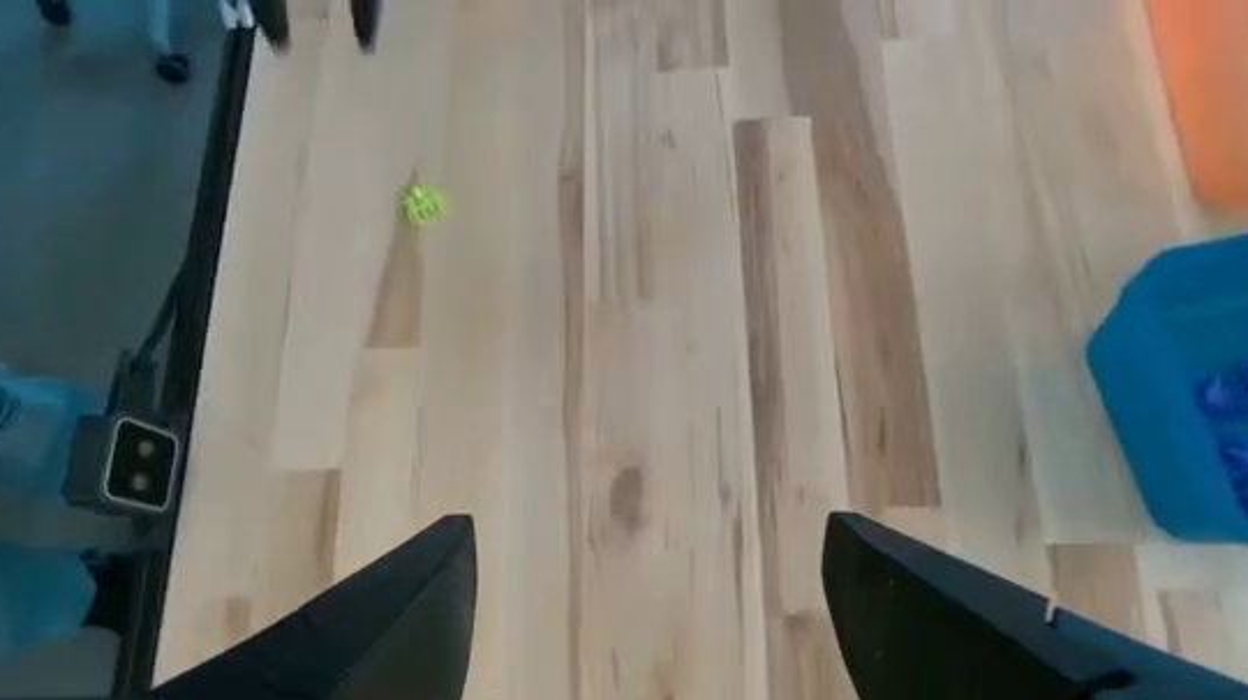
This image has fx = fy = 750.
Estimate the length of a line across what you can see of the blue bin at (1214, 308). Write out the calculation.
Real size: about 12.5 cm
Opposite edges: (1200, 246), (1200, 539)
Size in the image = 539 - 246 = 293 px
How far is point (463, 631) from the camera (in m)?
0.095
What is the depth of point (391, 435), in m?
0.411
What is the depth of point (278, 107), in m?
0.489
